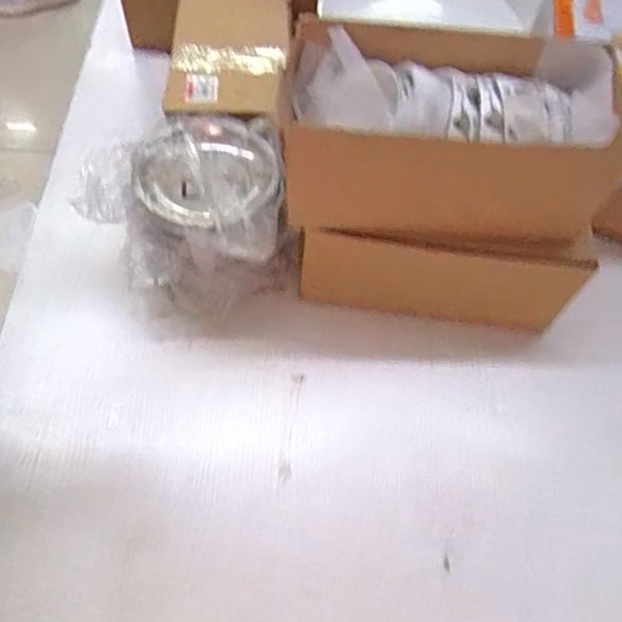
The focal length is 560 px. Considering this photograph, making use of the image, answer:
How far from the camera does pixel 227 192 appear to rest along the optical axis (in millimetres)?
477

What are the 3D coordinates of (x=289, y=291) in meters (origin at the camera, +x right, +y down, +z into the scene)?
(-0.023, -0.021, 0.592)

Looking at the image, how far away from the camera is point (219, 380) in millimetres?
566

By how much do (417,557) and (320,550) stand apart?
8.4 cm

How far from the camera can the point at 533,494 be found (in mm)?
509

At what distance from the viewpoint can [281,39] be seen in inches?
25.32

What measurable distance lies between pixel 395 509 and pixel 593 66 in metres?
0.41

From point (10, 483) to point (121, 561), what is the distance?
0.12 meters

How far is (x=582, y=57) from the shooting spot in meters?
0.45

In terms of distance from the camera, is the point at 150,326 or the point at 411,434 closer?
the point at 411,434

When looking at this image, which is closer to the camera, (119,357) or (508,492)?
(508,492)

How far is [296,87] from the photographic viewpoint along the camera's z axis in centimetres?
51.0

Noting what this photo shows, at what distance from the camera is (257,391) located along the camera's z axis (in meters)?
0.56

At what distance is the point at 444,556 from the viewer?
48.4 centimetres

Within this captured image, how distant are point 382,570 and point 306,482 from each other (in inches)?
3.87

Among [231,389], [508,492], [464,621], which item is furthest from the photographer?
[231,389]

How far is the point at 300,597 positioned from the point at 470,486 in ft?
0.58

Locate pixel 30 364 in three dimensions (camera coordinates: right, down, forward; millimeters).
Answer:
(-278, 53, 561)

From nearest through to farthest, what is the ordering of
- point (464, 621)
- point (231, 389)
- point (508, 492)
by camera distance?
point (464, 621)
point (508, 492)
point (231, 389)

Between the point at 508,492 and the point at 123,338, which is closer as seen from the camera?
the point at 508,492

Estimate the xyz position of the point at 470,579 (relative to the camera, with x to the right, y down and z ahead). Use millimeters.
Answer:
(136, 229, 477)

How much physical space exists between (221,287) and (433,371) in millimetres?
231

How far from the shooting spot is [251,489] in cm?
51.2
